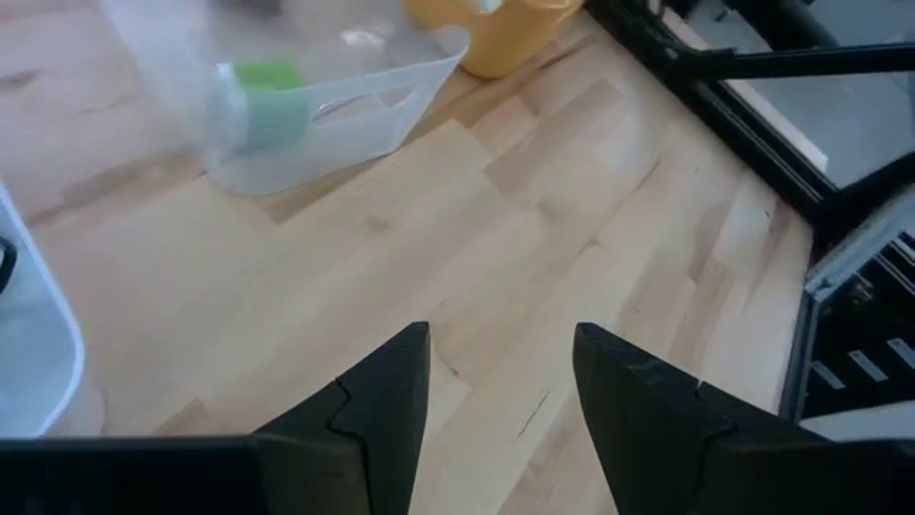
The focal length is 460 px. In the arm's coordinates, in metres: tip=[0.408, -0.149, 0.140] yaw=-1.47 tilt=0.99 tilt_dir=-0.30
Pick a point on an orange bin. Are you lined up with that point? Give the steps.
Orange bin: at (512, 30)
Going straight down, the gripper lands at: (339, 431)
Offset right in the image ≈ 0.075 m
Offset up in the image ≈ 0.278 m
Image right, in the arm's axes = (cos(yaw), sin(yaw)) = (cos(-1.47), sin(-1.47)) = (0.101, -0.995)
Image up, in the arm's axes = (-sin(yaw), cos(yaw)) = (0.995, 0.101)
Move = offset right * image right + offset up * image up = 0.075 * (0.101, -0.995) + 0.278 * (0.995, 0.101) = (0.284, -0.047) m
Goal = tip + move = (0.408, -0.149) + (0.284, -0.047) = (0.692, -0.196) m
Distance to move = sqrt(0.284^2 + (-0.047)^2) = 0.288 m
Lined up (within 0.02 m)? 0.288 >= 0.02, so no
